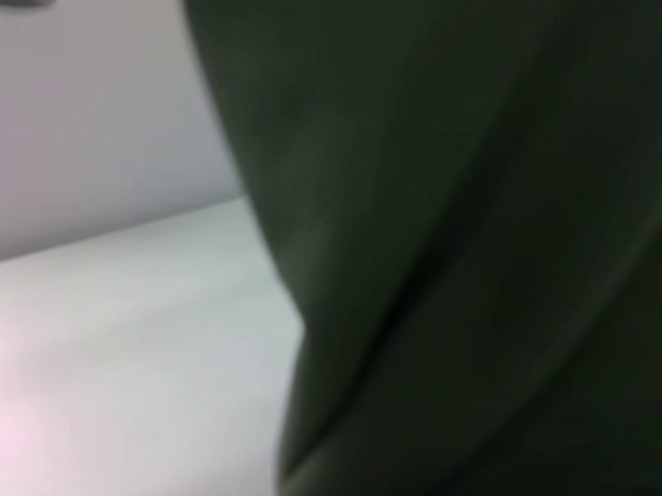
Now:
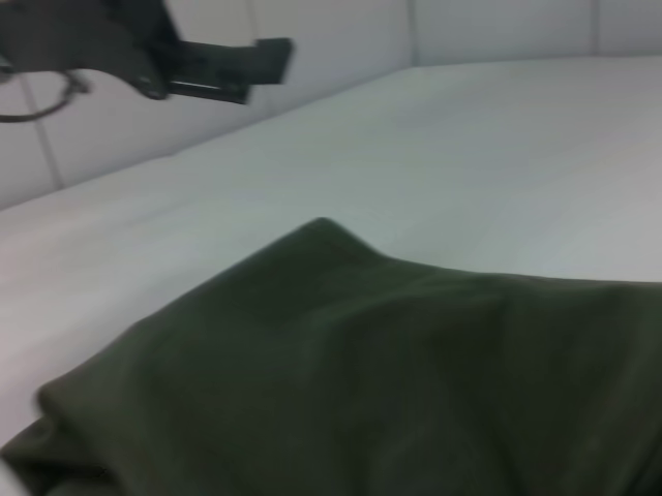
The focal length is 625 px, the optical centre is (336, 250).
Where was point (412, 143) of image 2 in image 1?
out of view
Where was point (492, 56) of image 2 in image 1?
out of view
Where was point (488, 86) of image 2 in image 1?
out of view
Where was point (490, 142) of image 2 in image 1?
out of view
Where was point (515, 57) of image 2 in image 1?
out of view
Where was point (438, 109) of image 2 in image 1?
out of view
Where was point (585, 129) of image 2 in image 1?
out of view
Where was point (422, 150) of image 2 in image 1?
out of view
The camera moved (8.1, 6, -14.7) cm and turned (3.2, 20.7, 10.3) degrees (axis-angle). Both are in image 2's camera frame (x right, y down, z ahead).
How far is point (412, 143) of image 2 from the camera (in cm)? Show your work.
In image 1: out of view, so can't triangulate
Depth by eye: about 76.2 cm
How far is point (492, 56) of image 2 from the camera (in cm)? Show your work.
In image 1: out of view, so can't triangulate
Depth by eye: about 116.5 cm
